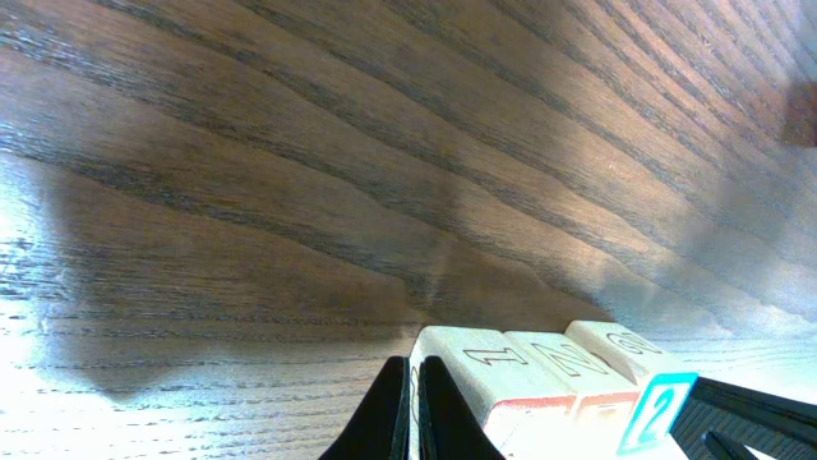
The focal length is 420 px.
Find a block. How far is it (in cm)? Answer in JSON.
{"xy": [520, 400], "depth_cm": 8.9}
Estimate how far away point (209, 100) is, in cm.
6.9
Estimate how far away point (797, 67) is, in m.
0.16
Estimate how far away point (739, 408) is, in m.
0.13
